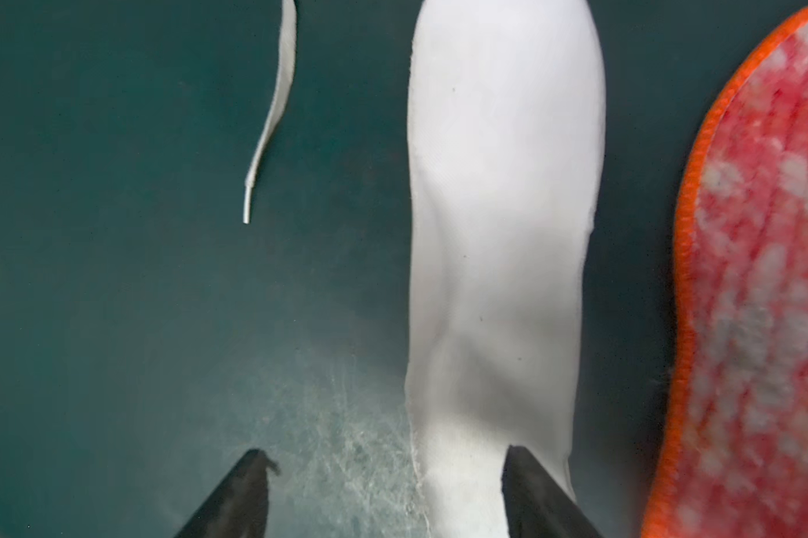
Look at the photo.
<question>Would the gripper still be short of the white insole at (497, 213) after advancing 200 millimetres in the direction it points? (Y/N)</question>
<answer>N</answer>
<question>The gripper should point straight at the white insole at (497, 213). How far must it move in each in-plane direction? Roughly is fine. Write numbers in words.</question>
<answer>forty-four millimetres right, twenty-nine millimetres up</answer>
